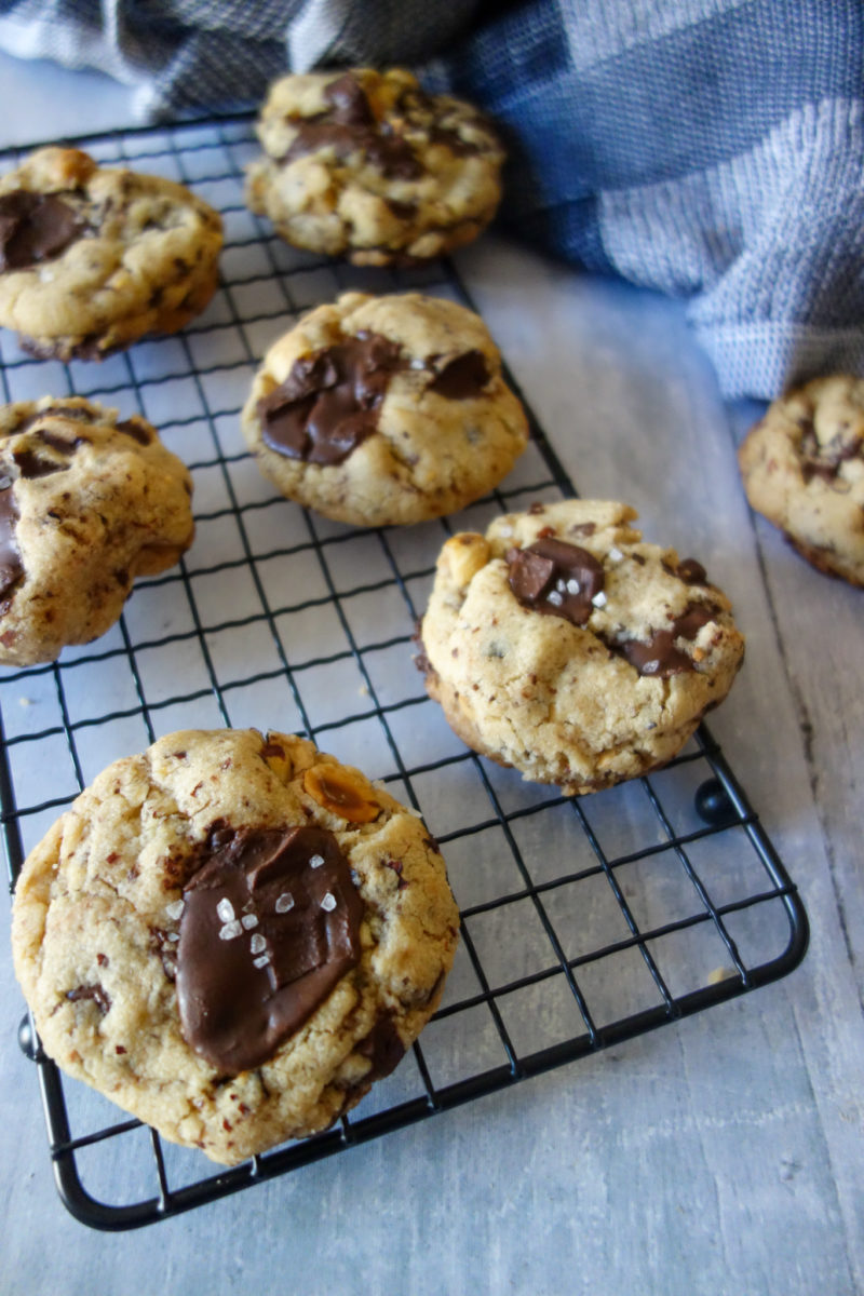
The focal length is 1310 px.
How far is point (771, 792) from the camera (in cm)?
31.7
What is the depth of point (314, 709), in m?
0.316
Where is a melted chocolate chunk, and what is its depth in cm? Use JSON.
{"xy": [265, 942], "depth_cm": 24.4}
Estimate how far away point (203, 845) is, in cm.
25.3
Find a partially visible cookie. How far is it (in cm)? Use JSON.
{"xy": [233, 935], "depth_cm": 24.4}
